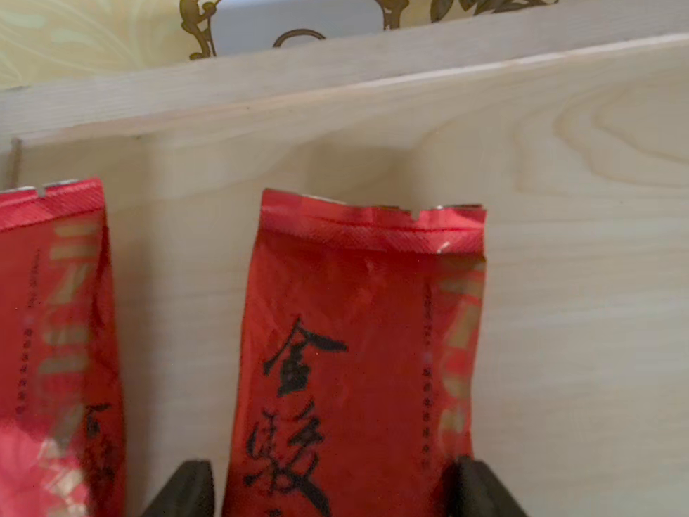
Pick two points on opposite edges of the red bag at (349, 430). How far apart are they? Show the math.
Physical size: about 4.2 cm
Opposite edges: (236, 416), (471, 447)
Size in the image = sqrt((471 - 236)^2 + (447 - 416)^2) = 237 px
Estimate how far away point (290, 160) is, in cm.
14.8
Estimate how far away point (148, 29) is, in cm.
32.6
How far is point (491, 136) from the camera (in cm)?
14.5
